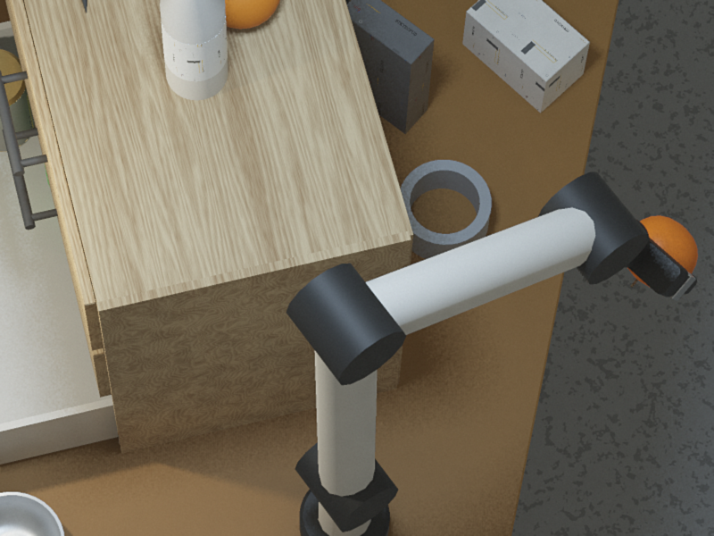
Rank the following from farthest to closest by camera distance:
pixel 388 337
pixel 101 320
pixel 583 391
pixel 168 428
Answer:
pixel 583 391 → pixel 168 428 → pixel 101 320 → pixel 388 337

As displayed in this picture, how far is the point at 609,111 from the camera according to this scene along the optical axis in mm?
4262

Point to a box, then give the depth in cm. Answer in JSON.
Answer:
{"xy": [527, 47], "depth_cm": 314.8}

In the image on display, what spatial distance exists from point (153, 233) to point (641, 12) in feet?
5.811

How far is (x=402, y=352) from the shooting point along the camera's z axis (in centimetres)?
308.9

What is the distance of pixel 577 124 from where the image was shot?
3.200 m

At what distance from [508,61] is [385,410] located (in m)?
0.418

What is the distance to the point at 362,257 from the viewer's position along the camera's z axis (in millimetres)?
2719

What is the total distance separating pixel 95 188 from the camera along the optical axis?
2724 mm

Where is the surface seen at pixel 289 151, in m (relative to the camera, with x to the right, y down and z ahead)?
(-0.064, -0.111, 2.743)

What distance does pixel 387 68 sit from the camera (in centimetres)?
308.4

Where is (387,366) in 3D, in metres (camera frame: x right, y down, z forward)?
(0.032, 0.103, 3.004)

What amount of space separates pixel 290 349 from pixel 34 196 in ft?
1.351

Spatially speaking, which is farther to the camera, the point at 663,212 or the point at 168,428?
the point at 663,212

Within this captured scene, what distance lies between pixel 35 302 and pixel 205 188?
43.1cm

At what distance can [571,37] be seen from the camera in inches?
124.19

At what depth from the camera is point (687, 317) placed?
413.5 cm

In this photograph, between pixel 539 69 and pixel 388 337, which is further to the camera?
pixel 539 69
